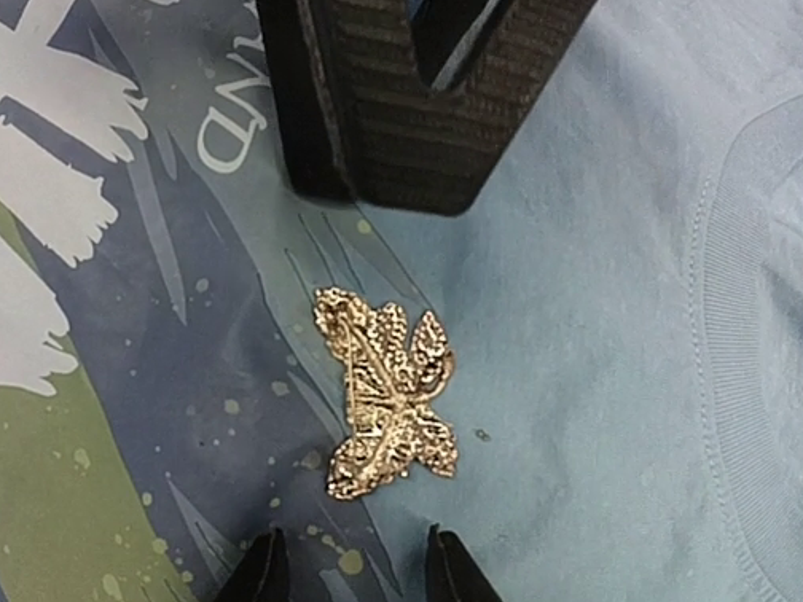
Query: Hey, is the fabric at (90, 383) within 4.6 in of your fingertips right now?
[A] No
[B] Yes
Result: B
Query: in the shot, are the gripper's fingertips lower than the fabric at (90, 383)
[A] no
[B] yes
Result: B
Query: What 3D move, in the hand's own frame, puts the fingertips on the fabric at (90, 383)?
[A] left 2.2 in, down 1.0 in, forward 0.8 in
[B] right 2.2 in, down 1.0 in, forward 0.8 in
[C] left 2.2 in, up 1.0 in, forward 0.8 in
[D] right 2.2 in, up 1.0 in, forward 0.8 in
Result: C
